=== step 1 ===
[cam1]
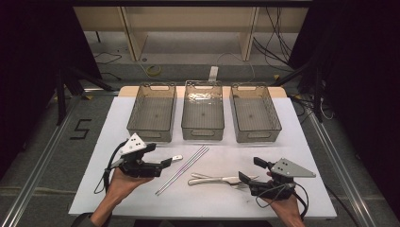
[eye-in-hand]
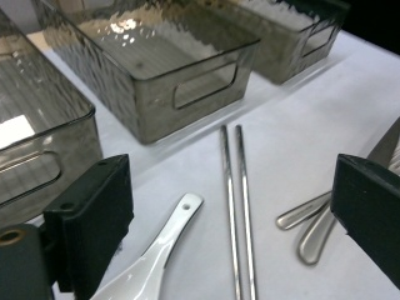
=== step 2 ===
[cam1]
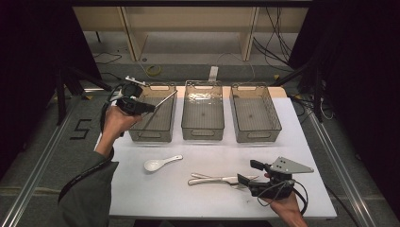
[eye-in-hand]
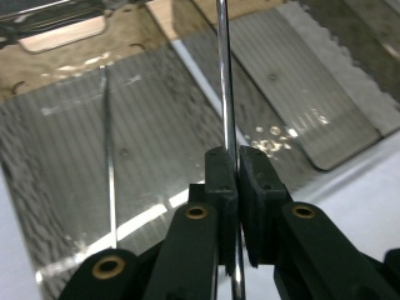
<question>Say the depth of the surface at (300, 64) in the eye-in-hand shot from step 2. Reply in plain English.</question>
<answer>Roughly 13.4 inches.</answer>
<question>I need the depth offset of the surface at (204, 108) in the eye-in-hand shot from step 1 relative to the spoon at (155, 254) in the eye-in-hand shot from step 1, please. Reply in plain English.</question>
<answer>3.7 inches behind.</answer>
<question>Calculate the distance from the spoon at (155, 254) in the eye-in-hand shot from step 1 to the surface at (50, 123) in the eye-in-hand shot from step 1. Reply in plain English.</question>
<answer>I'd say 7.0 inches.</answer>
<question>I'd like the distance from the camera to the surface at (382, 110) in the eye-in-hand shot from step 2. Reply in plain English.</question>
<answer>That's 11.6 inches.</answer>
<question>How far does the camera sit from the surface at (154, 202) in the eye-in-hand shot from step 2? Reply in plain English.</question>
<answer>Approximately 10.1 inches.</answer>
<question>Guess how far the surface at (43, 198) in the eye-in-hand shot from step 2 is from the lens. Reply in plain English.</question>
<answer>Depth: 9.0 inches.</answer>
